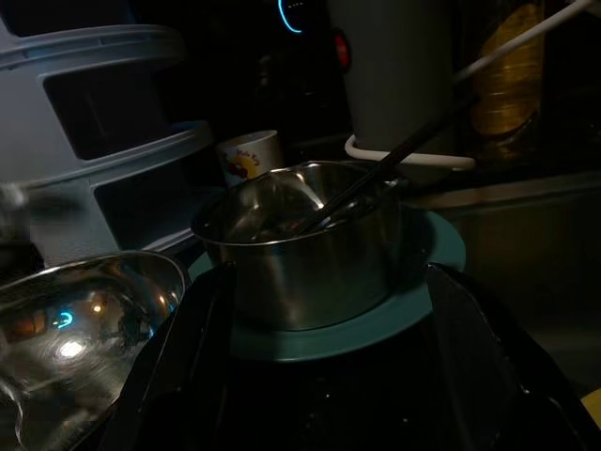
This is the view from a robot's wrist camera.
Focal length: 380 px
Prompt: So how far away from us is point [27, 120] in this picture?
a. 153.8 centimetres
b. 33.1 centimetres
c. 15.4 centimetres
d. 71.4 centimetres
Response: b

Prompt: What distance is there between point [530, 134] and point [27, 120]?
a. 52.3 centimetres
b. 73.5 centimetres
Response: a

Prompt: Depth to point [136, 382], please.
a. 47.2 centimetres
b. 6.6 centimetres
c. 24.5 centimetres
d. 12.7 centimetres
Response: b

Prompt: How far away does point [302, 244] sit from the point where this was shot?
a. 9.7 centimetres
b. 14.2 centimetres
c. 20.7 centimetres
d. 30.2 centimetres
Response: c

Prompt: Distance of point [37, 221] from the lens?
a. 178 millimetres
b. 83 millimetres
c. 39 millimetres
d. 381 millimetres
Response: d

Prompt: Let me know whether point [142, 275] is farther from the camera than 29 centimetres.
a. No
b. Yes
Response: a

